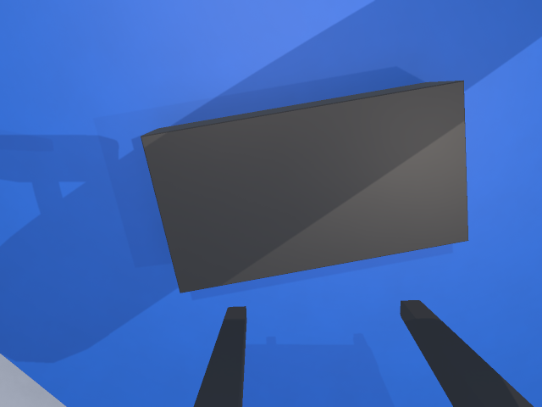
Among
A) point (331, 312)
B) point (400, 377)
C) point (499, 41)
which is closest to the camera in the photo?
point (499, 41)

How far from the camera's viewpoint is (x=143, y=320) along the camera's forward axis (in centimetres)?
40.9

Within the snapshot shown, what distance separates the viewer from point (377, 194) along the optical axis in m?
0.32

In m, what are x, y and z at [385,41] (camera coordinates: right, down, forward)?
(0.101, -0.142, 0.354)

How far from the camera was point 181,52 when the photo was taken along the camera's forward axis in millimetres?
344

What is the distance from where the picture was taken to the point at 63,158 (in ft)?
1.19

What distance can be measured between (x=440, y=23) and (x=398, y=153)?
13.5 centimetres

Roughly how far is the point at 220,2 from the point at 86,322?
32.9 cm

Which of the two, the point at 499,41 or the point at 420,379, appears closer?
the point at 499,41

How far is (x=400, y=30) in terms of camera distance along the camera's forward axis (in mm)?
352

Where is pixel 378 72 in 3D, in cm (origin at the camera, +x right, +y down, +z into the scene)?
(9.7, -11.7, 36.0)

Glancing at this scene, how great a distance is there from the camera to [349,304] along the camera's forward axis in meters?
0.42

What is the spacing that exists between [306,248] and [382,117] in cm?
11.8

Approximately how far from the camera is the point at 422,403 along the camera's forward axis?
462 mm

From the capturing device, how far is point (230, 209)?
31.6cm

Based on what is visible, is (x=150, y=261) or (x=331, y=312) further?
(x=331, y=312)

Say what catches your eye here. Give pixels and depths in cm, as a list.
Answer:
- box (312,184): 31.5 cm

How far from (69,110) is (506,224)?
0.43 meters
